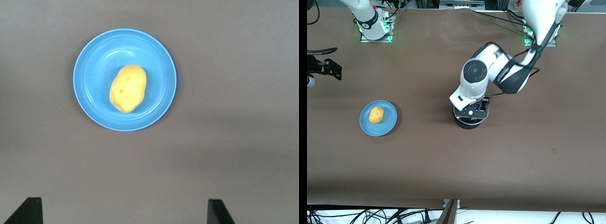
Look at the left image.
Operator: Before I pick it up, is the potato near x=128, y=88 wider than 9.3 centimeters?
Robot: no
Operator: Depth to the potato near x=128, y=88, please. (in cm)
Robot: Estimated at 51.5 centimeters.
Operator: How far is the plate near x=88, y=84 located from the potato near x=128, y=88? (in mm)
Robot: Looks like 91 millimeters.
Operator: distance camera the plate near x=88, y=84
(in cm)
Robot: Somewhere near 55.5 centimeters.
